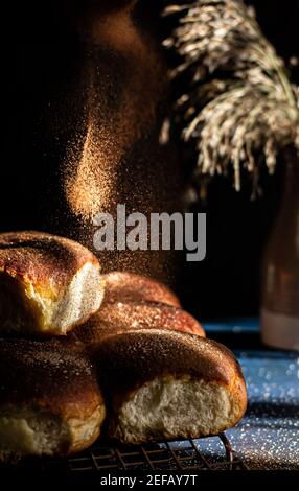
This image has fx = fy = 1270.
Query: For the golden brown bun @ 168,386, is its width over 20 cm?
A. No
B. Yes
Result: A. No
